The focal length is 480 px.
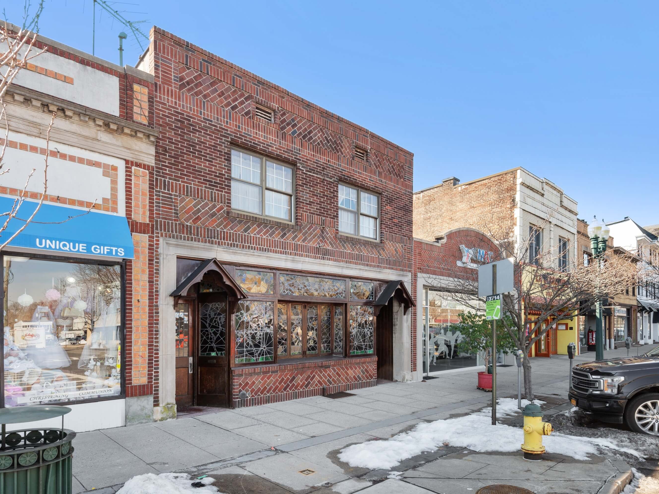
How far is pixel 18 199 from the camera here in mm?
3962

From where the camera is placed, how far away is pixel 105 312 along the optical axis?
26.5 feet

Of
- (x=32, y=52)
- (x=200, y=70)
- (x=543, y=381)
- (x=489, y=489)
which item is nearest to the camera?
(x=489, y=489)

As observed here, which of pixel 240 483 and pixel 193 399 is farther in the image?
pixel 193 399

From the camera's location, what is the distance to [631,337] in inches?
1414

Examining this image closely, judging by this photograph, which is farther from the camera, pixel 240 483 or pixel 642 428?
pixel 642 428

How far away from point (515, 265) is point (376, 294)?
3.87m

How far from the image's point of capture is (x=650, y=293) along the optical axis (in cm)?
3294

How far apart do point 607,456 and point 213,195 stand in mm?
7874

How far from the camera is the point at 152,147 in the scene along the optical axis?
8.72 meters

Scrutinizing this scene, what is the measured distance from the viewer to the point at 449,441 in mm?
7301

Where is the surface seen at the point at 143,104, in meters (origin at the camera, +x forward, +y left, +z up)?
(8.69, 3.36, 2.58)

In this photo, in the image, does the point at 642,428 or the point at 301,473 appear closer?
the point at 301,473

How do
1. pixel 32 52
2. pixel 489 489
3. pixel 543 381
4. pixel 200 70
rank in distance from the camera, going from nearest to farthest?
pixel 489 489 → pixel 32 52 → pixel 200 70 → pixel 543 381

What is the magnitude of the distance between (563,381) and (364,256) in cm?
755

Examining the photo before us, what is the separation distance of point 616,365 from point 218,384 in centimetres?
751

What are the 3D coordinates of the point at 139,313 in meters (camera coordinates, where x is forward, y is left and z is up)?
(8.30, 3.27, -1.14)

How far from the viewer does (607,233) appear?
14153 mm

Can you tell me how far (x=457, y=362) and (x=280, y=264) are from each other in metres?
9.05

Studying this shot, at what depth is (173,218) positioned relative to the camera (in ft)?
29.2

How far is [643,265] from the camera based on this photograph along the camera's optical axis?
3021 cm

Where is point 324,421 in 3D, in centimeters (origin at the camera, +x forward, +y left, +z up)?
(865, 9, -315)

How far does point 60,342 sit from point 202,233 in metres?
3.05
